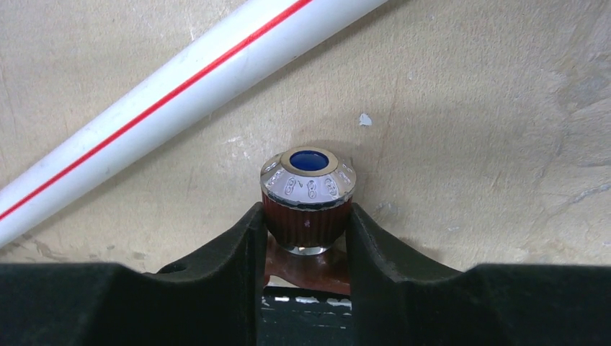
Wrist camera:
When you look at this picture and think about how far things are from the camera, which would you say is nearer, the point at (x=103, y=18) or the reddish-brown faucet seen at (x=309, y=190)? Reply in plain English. Going with the reddish-brown faucet seen at (x=309, y=190).
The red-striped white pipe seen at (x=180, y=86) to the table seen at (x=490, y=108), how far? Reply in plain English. 12.2 cm
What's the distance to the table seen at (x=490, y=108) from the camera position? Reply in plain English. Its depth is about 12.5 cm.
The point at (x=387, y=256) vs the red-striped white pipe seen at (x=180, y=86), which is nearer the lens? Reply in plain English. The point at (x=387, y=256) sits closer.
